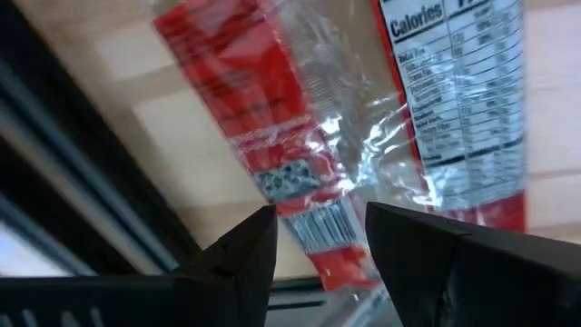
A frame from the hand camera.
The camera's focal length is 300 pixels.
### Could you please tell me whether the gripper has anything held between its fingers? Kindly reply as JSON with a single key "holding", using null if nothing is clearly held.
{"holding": null}

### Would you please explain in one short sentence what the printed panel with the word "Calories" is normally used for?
It tells people the nutritional content of a food product.

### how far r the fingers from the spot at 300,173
Roughly 0.071 metres.

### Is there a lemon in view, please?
No, there isn't.

